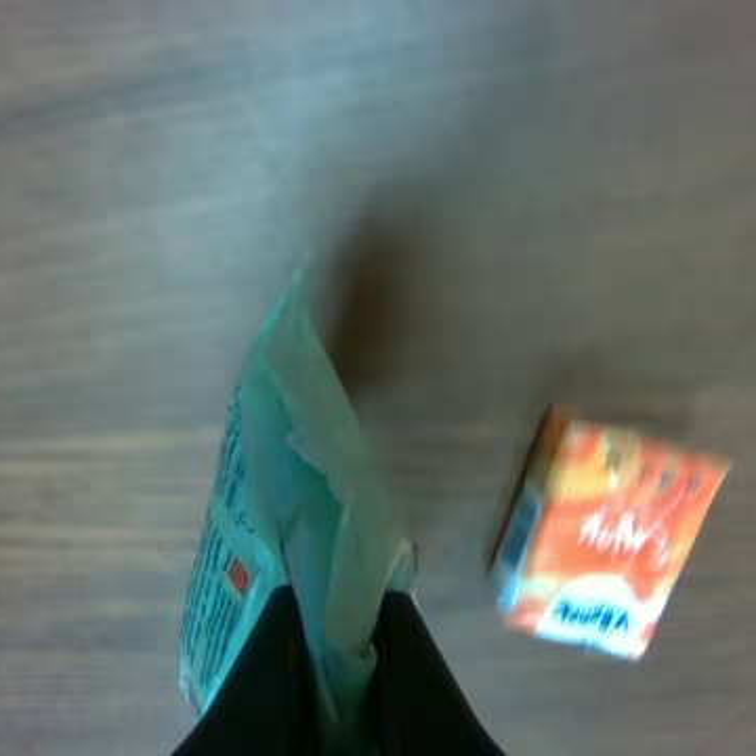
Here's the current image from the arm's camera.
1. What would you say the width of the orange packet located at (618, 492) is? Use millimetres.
Maybe 55 millimetres.
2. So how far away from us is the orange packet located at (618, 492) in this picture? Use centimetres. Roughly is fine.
It's about 21 centimetres away.
